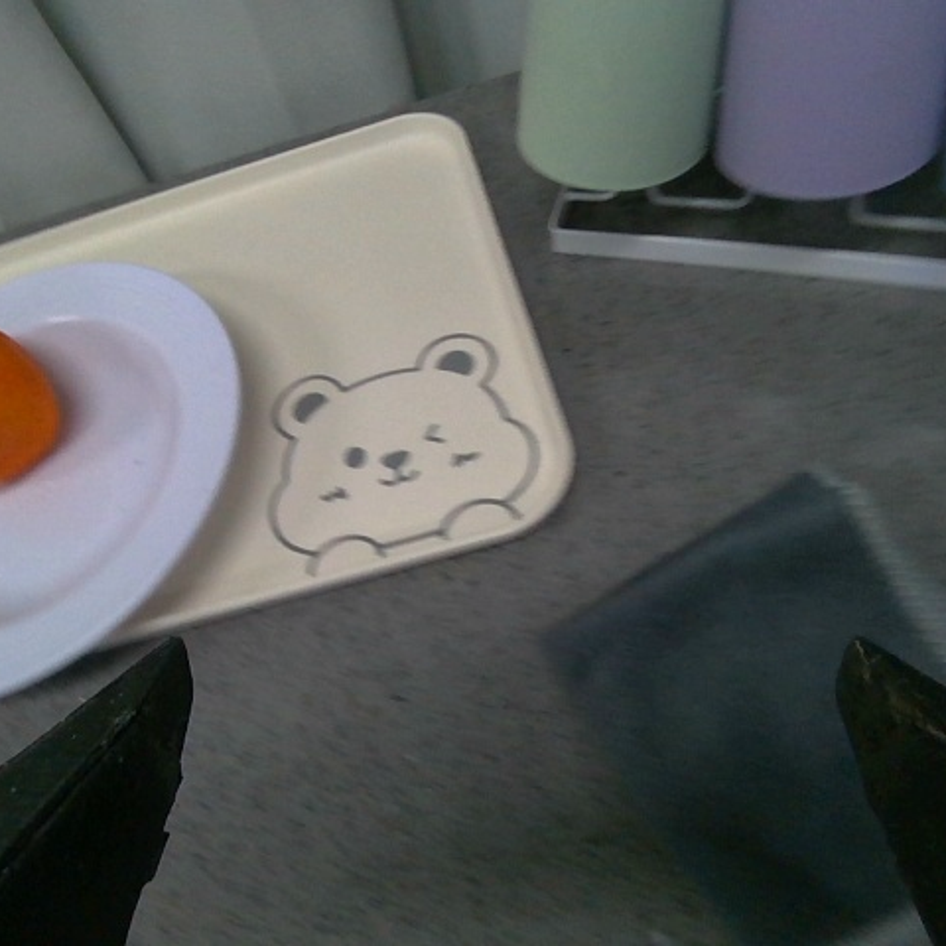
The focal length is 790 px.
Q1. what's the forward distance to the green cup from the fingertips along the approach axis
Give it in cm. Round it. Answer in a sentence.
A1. The green cup is 24 cm ahead.

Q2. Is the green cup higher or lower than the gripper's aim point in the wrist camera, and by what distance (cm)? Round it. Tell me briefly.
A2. Approximately 5 cm up.

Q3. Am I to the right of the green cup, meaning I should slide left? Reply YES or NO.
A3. NO

